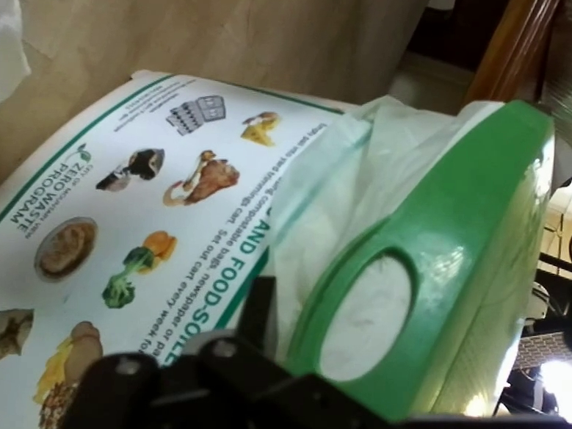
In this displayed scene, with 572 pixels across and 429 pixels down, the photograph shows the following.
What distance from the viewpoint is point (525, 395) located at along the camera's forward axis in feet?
6.01

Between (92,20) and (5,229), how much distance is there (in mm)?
108

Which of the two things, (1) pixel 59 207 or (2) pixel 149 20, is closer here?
(1) pixel 59 207

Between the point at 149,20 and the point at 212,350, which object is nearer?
the point at 212,350

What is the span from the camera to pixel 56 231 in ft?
0.76

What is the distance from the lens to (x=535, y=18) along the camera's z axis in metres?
0.47

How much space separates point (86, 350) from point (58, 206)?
0.07m

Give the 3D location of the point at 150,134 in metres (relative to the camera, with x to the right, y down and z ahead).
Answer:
(-0.061, -0.036, 0.252)

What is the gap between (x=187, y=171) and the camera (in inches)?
9.12

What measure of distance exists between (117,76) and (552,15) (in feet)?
1.31

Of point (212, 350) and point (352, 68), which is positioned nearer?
point (212, 350)

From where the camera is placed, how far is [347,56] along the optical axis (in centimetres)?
52.3

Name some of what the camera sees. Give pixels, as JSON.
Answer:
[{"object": "liner", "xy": [346, 189]}]

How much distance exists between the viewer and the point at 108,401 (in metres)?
0.10

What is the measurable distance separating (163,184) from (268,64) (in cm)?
21.0

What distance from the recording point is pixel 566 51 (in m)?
0.50

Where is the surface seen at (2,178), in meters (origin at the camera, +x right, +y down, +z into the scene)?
(-0.131, -0.016, 0.261)

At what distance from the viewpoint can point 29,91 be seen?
25.6 centimetres
